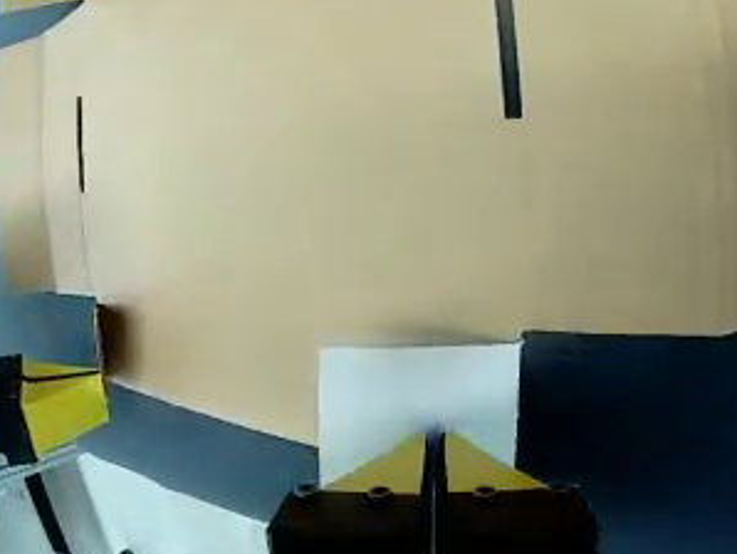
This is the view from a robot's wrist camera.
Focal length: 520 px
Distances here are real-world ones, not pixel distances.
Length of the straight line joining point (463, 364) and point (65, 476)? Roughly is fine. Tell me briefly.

The 3D distance between point (463, 364) and point (65, 476) comes to 310 centimetres.

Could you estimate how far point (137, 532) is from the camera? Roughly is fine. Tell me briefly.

Point (137, 532) appears at a camera distance of 201 centimetres.

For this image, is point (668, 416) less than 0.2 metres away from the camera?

yes

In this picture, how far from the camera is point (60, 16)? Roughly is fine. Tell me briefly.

The range from the camera to point (60, 16) is 21 centimetres.

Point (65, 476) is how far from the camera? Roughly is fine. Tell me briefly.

Along the camera's viewing axis, point (65, 476) is 242 centimetres out.

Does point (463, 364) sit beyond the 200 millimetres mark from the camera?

no

